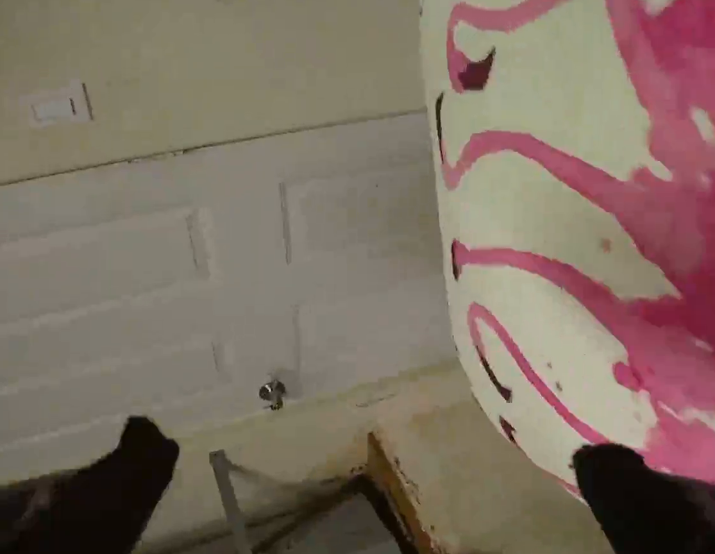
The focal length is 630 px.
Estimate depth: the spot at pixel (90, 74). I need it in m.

The camera sees the spot at pixel (90, 74) at a depth of 1.035m.

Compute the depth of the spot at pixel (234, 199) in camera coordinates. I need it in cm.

The distance between the lens and the spot at pixel (234, 199) is 131.0cm.

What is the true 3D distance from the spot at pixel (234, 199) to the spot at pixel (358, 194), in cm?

The distance of the spot at pixel (234, 199) from the spot at pixel (358, 194) is about 28.2cm.

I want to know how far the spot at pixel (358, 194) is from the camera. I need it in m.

From the viewpoint of this photo, the spot at pixel (358, 194) is 1.416m away.

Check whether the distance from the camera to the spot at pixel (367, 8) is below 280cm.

Yes.

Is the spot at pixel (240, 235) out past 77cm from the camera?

Yes.

